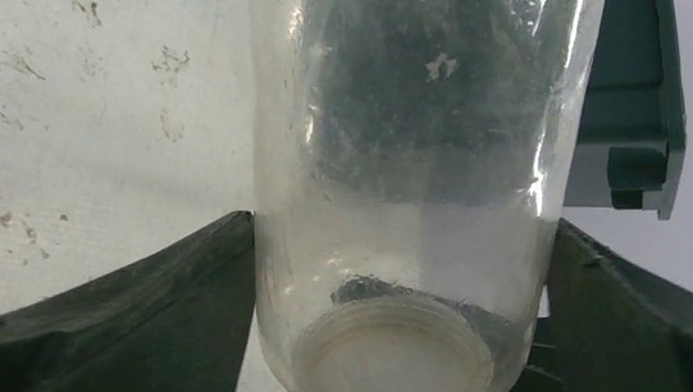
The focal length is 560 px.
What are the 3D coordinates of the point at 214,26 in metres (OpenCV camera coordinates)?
(-0.105, -0.137, 0.455)

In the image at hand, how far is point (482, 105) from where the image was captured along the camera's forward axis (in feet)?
0.36

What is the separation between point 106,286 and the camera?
99mm

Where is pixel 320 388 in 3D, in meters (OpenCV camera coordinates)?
(-0.005, 0.045, 0.134)

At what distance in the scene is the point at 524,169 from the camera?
0.11 meters

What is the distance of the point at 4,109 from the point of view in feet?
1.02

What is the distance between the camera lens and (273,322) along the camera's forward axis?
13.4 cm

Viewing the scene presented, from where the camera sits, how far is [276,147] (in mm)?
121

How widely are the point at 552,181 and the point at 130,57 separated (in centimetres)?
33.8

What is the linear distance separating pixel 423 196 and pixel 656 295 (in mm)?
49

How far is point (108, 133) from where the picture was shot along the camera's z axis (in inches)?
14.44

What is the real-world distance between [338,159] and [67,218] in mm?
274

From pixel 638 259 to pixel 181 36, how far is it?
65.9cm

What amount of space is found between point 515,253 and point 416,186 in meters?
0.03

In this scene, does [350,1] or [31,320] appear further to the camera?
[350,1]

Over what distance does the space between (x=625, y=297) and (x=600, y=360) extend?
12mm

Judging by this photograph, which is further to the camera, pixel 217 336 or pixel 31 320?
pixel 217 336

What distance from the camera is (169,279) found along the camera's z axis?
0.327 feet

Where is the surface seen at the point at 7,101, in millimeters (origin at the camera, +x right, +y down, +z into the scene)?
(-177, -50, 312)

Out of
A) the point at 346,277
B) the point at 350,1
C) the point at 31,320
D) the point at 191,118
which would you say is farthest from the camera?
the point at 191,118

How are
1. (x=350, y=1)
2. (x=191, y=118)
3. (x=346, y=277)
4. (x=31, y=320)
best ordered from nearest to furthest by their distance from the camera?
(x=31, y=320), (x=350, y=1), (x=346, y=277), (x=191, y=118)

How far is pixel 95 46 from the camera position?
360 millimetres

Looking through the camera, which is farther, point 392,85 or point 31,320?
point 392,85
